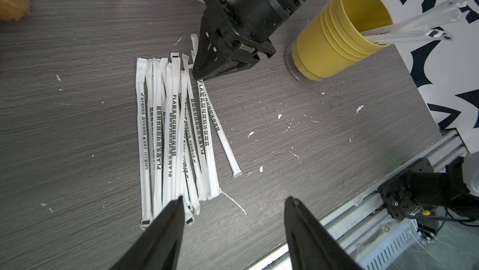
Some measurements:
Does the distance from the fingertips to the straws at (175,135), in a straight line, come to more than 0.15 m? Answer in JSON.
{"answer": true}
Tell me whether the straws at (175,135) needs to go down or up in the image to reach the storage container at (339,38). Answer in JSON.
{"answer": "up"}
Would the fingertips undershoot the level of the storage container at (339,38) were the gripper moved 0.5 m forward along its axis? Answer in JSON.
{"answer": false}
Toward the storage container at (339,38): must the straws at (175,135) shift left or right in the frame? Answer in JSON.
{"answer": "right"}
